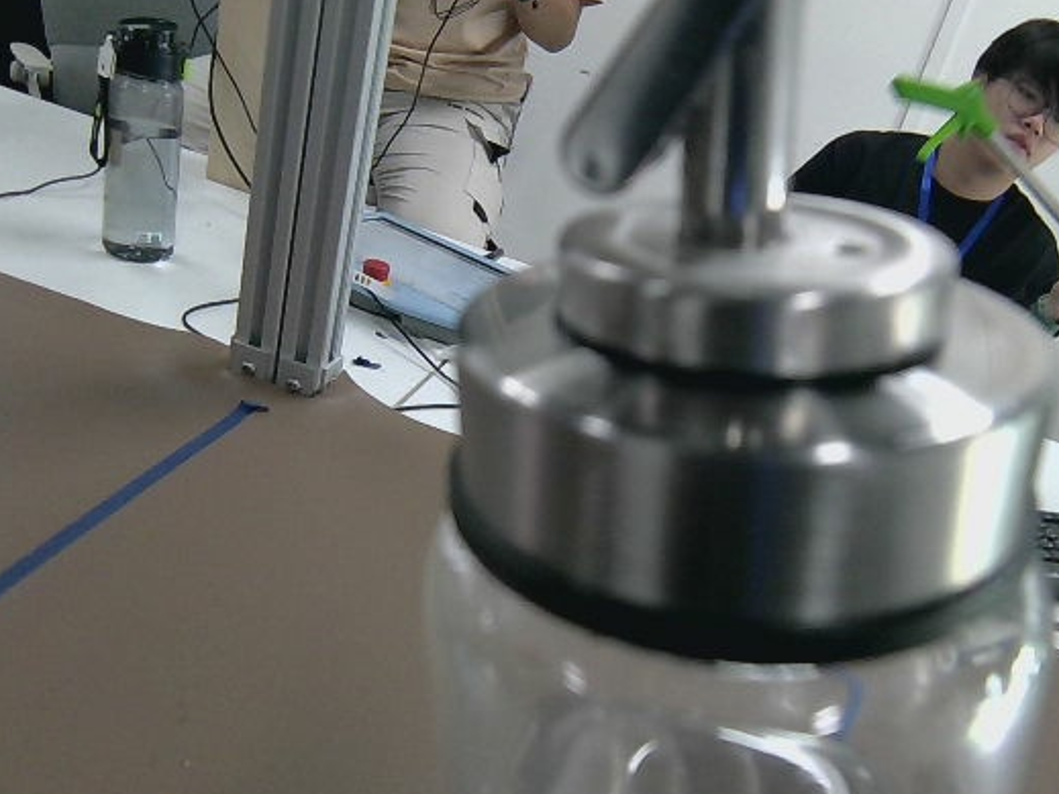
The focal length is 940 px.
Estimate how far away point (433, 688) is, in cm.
43.5
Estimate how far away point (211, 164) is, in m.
1.253
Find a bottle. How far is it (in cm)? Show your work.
Pixel: (143, 96)
Edge pixels: (138, 260), (147, 19)
Apparent size = sqrt((147 - 138)^2 + (260 - 19)^2) = 241 px
True size: about 23.8 cm
Depth = focal length * true size / apparent size = 940 * 23.8 / 241 = 92.8 cm
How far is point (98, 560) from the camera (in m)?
0.449
